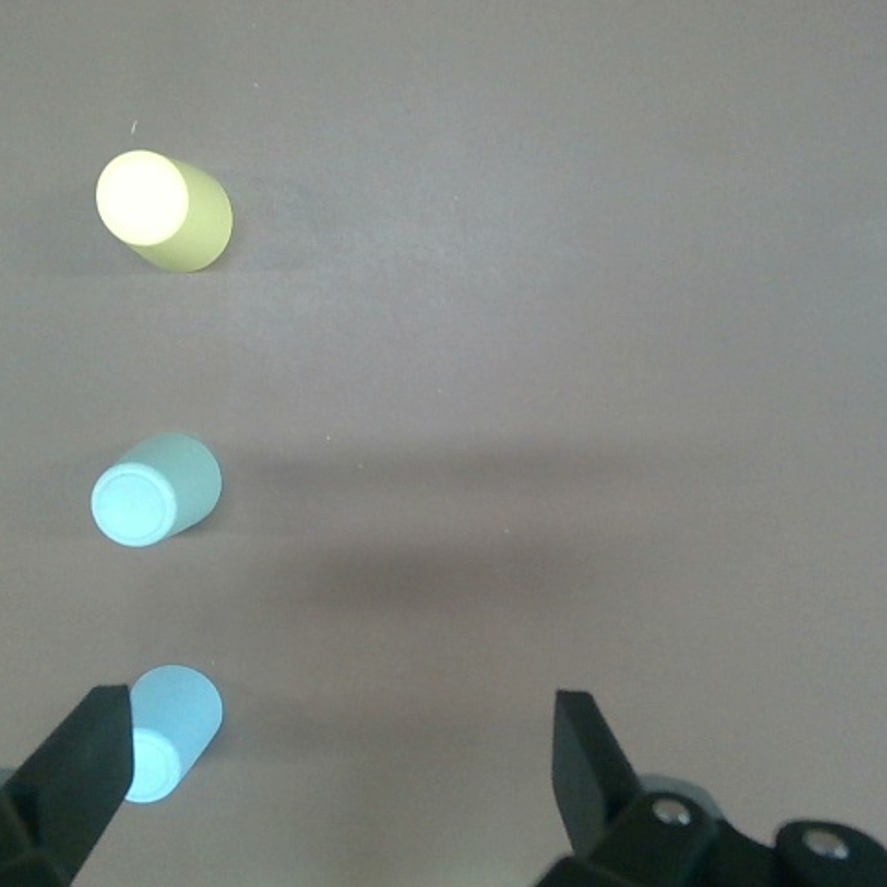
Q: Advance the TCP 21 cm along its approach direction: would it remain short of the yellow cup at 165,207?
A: Yes.
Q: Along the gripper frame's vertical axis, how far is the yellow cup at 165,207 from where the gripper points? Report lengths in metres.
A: The up/down move of the end effector in its own frame that lines it up with the yellow cup at 165,207 is 0.172 m up.
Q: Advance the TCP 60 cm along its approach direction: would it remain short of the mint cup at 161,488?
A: No.
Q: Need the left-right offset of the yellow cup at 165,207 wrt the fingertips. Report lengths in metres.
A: The lateral shift required before the jaws line up with the yellow cup at 165,207 is 0.128 m to the left.
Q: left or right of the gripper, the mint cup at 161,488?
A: To reach the mint cup at 161,488, the hand has to go left.
